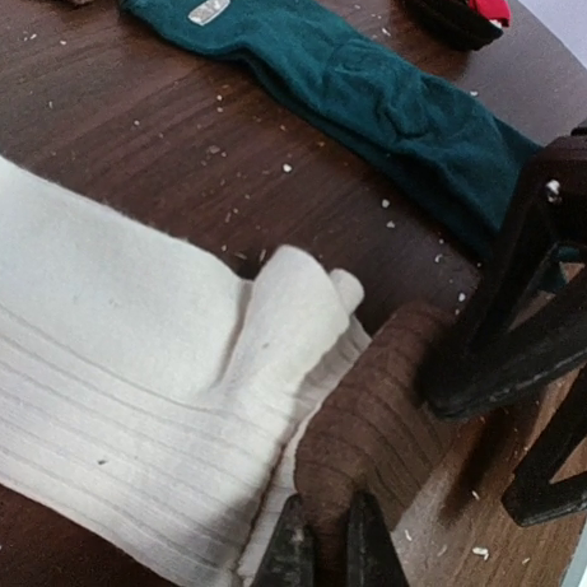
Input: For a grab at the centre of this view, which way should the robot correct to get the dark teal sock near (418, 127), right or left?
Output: right
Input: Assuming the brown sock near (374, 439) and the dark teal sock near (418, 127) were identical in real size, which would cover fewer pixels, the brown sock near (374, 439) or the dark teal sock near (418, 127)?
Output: the dark teal sock
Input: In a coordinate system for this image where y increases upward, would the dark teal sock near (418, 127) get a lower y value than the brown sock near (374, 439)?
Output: no
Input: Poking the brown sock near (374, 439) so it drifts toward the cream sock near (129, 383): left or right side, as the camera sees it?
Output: right
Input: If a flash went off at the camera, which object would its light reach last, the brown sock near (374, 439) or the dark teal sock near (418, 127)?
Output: the dark teal sock
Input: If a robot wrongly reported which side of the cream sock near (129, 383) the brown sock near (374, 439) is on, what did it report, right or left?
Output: left
